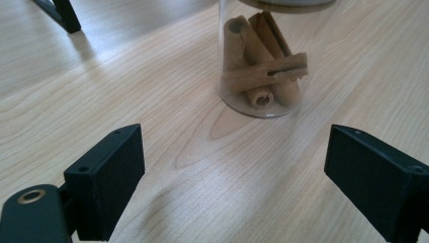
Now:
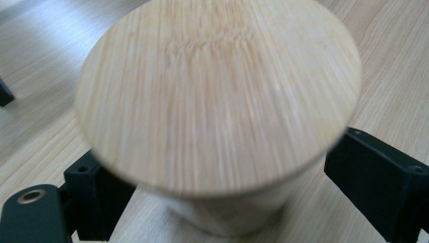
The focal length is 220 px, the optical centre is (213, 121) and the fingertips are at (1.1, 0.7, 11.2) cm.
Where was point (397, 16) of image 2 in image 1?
[388, 11]
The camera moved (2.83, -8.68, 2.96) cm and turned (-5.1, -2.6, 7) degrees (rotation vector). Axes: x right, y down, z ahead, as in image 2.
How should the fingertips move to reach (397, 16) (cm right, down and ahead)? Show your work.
Match in image 1: (388, 11)
Lens distortion: small
Corrected for the turn = (388, 11) rotated by (5.1, 2.6, -7) degrees = (398, -43)
Shift in y = -43 − 16 = -59 px
Pixels from centre = -43 − 121 = -164 px
Depth = (focal length × move down − pixels from centre × move ahead) / shift = (220 × (-8.68) − (-164) × 2.96) / (-59) = (-1909.6 − (-485.44)) / (-59) = -1424.16 / (-59) = 24.1 cm
Right of the camera ≈ 20.4 cm
Down from the camera ≈ -11.6 cm
Offset = (right, down, depth) − fingertips = (20.4, -11.6, 24.1) − (1.1, 0.7, 11.2) = (19.3, -12.3, 12.9) cm
Between the fingers? no
